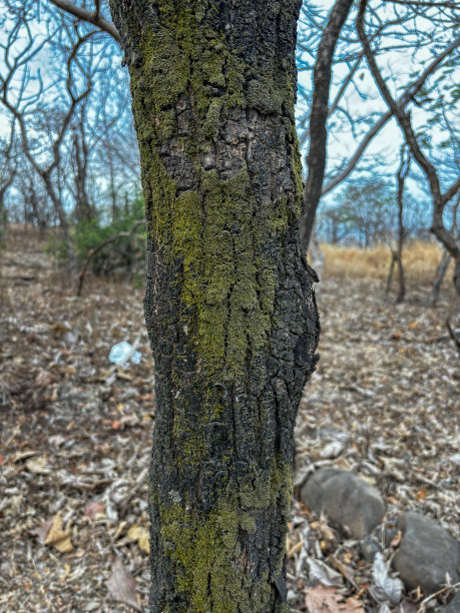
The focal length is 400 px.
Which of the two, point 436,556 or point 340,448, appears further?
point 340,448

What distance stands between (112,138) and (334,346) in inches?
209

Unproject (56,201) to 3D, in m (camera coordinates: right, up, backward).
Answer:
(-2.40, 1.45, -5.52)

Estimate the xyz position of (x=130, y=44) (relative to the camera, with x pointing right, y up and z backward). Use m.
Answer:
(-0.22, 0.58, -0.88)

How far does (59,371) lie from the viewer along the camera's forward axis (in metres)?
3.56

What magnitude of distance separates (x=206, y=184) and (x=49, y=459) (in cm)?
248

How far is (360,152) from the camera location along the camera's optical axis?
3.92 metres

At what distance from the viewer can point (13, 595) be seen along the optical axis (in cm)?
183

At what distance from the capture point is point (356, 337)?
553 centimetres

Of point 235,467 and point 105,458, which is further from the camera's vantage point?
point 105,458

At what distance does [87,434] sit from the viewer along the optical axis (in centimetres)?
296

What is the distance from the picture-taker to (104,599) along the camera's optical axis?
185 cm

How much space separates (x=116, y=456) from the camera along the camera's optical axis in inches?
110

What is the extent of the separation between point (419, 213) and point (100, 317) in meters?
13.4

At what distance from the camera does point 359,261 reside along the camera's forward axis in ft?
33.0

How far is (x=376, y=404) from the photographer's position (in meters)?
3.80

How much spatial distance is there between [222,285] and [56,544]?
200cm

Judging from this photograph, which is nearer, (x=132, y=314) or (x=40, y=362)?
(x=40, y=362)

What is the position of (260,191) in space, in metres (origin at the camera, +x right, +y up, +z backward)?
(0.07, 0.25, -0.86)

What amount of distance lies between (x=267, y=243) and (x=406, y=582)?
200 centimetres

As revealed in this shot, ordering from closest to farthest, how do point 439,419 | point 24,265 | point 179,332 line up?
point 179,332 < point 439,419 < point 24,265

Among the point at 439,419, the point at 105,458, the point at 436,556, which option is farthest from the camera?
the point at 439,419

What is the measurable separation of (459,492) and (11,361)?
3.62 meters
